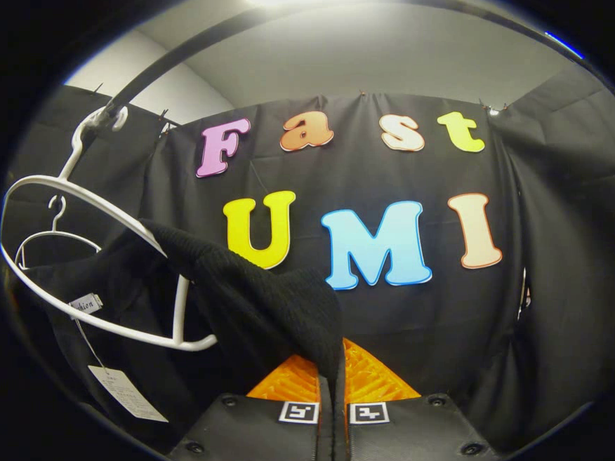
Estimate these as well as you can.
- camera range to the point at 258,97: 2272 millimetres
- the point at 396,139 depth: 786 millimetres
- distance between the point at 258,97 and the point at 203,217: 2291 millimetres
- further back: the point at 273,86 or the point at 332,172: the point at 273,86
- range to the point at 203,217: 877 millimetres
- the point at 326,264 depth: 699 millimetres
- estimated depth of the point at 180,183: 930 millimetres
